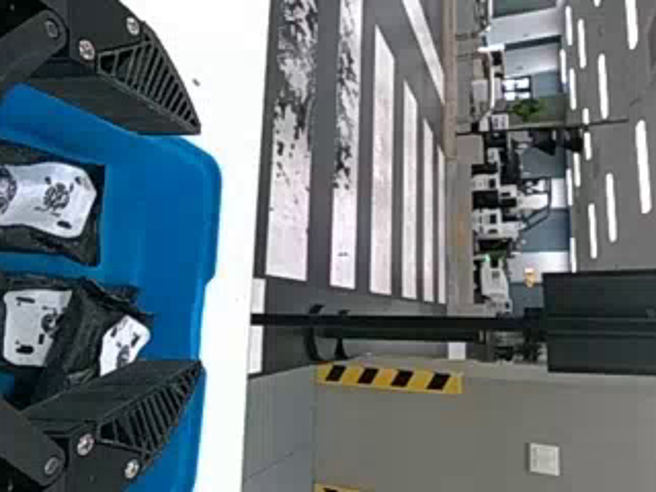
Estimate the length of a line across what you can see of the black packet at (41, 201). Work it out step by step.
Physical size: about 7.3 cm
Opposite edges: (33, 252), (49, 154)
Apparent size = sqrt((49 - 33)^2 + (252 - 154)^2) = 99 px
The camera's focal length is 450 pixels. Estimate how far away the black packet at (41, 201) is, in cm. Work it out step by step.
Depth = focal length * physical size / apparent size = 450 * 7.3 / 99 = 33.2 cm
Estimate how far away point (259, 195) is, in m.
1.988
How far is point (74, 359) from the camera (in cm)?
28.8
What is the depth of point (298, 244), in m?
2.323
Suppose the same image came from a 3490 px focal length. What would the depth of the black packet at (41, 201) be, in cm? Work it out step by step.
Depth = focal length * physical size / apparent size = 3490 * 7.3 / 99 = 257.3 cm
